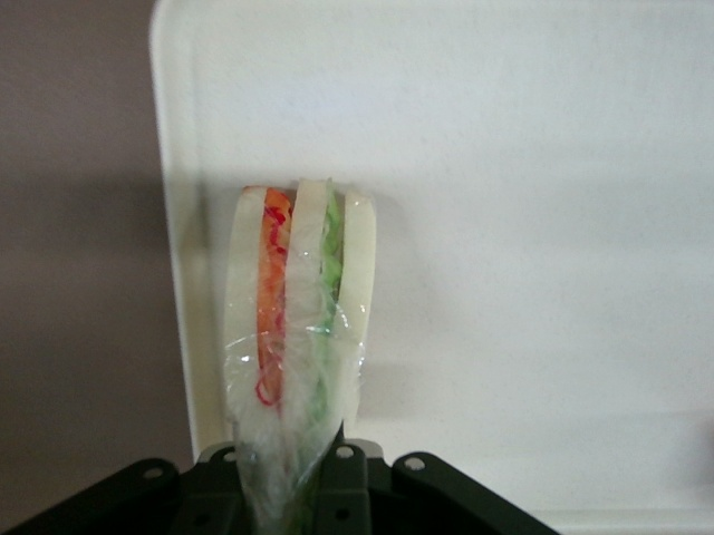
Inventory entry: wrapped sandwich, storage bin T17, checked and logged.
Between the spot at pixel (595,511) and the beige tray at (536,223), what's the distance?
6.3 inches
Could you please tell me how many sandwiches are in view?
There is one sandwich in view.
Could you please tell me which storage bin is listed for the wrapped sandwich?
The listed storage bin is T17.
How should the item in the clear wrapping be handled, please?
Gently, without squeezing it.
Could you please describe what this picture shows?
A black gripper is at the lower edge of the view, by a sandwich in clear plastic wrap with orange and green fillings, over a white tray on a brownish-grey surface.
